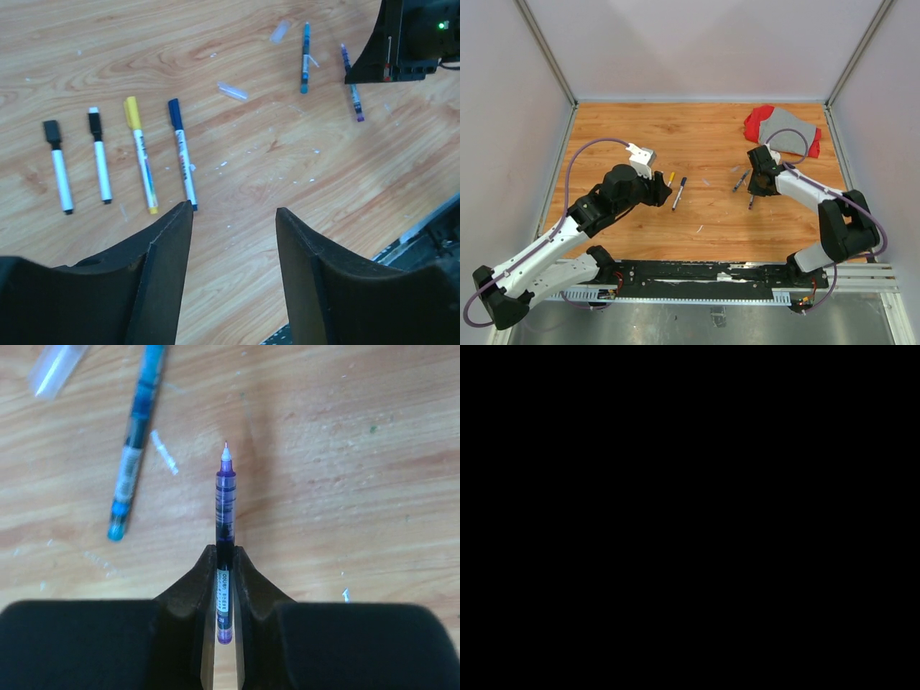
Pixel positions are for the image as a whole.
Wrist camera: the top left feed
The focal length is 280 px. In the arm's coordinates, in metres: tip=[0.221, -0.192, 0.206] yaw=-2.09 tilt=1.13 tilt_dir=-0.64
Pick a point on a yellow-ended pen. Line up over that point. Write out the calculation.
Yellow-ended pen: at (140, 154)
Spot straight below the gripper: (191, 227)
Offset right in the image ≈ -0.065 m
Offset up in the image ≈ 0.079 m
Image right, in the arm's axes = (cos(yaw), sin(yaw)) = (cos(-2.09), sin(-2.09)) = (-0.496, -0.868)
Image up, in the arm's axes = (-sin(yaw), cos(yaw)) = (0.868, -0.496)
Move = offset right × image right + offset up × image up = -0.065 × (-0.496, -0.868) + 0.079 × (0.868, -0.496) = (0.101, 0.017) m
New position = tip + move = (0.221, -0.192) + (0.101, 0.017) = (0.322, -0.175) m
Length of the move = √(0.101² + 0.017²) = 0.102 m
Already lined up (within 0.02 m)? 0.102 ≥ 0.02, so no
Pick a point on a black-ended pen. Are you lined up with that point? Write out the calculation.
Black-ended pen: at (57, 169)
Spot straight below the gripper: (191, 227)
Offset right in the image ≈ -0.147 m
Offset up in the image ≈ 0.054 m
Image right, in the arm's axes = (cos(yaw), sin(yaw)) = (cos(-2.09), sin(-2.09)) = (-0.496, -0.868)
Image up, in the arm's axes = (-sin(yaw), cos(yaw)) = (0.868, -0.496)
Move = offset right × image right + offset up × image up = -0.147 × (-0.496, -0.868) + 0.054 × (0.868, -0.496) = (0.120, 0.101) m
New position = tip + move = (0.221, -0.192) + (0.120, 0.101) = (0.341, -0.091) m
Length of the move = √(0.120² + 0.101²) = 0.157 m
Lined up (within 0.02 m)? 0.157 ≥ 0.02, so no
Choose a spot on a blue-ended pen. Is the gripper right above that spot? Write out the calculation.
Blue-ended pen: at (182, 154)
Spot straight below the gripper: (191, 227)
Offset right in the image ≈ -0.018 m
Offset up in the image ≈ 0.084 m
Image right, in the arm's axes = (cos(yaw), sin(yaw)) = (cos(-2.09), sin(-2.09)) = (-0.496, -0.868)
Image up, in the arm's axes = (-sin(yaw), cos(yaw)) = (0.868, -0.496)
Move = offset right × image right + offset up × image up = -0.018 × (-0.496, -0.868) + 0.084 × (0.868, -0.496) = (0.082, -0.026) m
New position = tip + move = (0.221, -0.192) + (0.082, -0.026) = (0.303, -0.218) m
Length of the move = √(0.082² + (-0.026)²) = 0.086 m
Lined up (within 0.02 m)? 0.086 ≥ 0.02, so no
